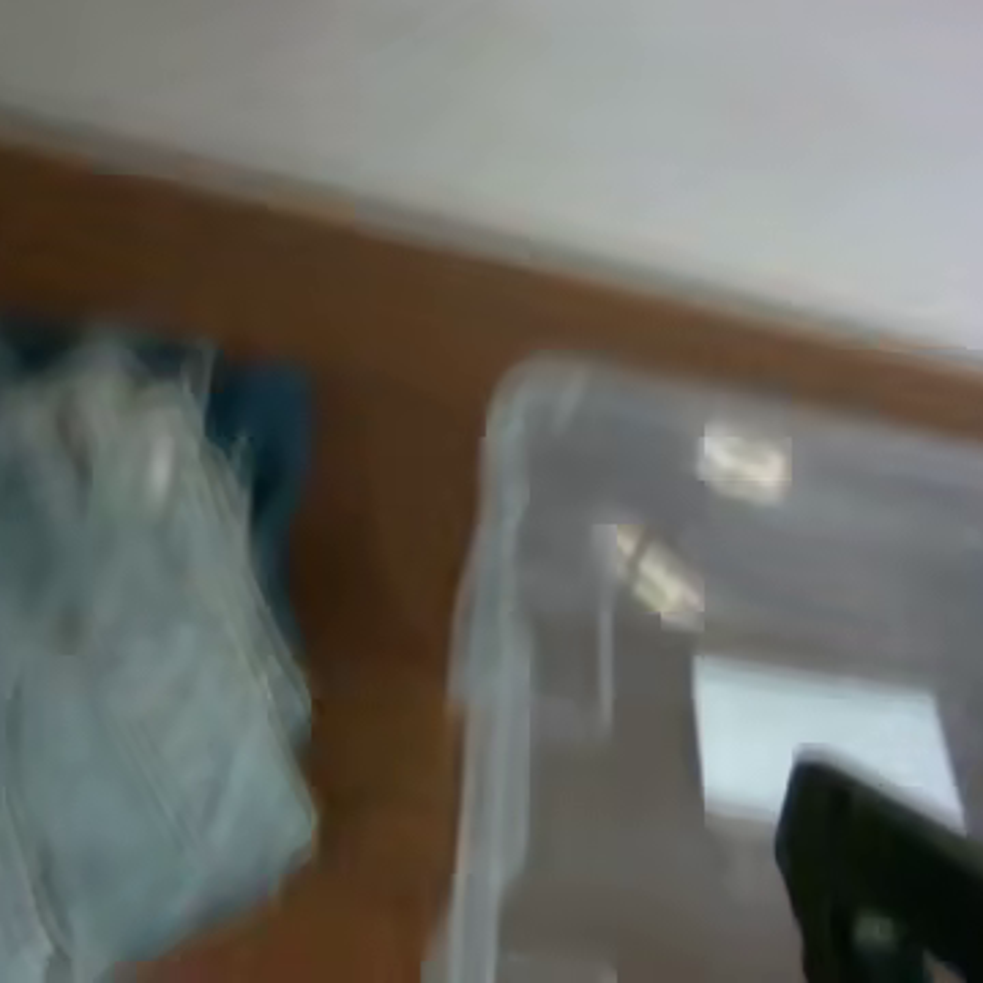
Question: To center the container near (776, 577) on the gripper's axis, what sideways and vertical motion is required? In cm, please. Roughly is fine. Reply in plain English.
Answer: Aligning the claw with the container near (776, 577) in the end effector's frame takes 21 cm to the right and 16 cm down.

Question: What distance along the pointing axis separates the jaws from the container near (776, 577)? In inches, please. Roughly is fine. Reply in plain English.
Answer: Depth-wise, along the approach, the container near (776, 577) lies in front of the fingers by 12 in.

